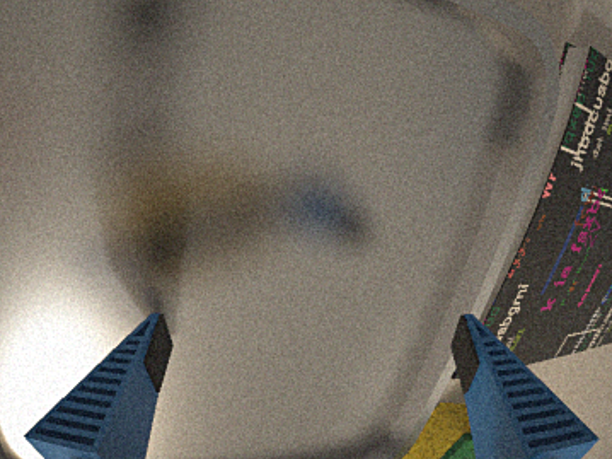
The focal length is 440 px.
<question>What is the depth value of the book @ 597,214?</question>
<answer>19.0 centimeters</answer>
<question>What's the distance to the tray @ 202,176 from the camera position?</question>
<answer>12.7 centimeters</answer>
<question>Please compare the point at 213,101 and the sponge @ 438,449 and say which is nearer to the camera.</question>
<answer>the point at 213,101</answer>
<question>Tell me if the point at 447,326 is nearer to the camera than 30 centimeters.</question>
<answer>yes</answer>
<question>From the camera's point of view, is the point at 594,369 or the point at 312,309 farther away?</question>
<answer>the point at 594,369</answer>
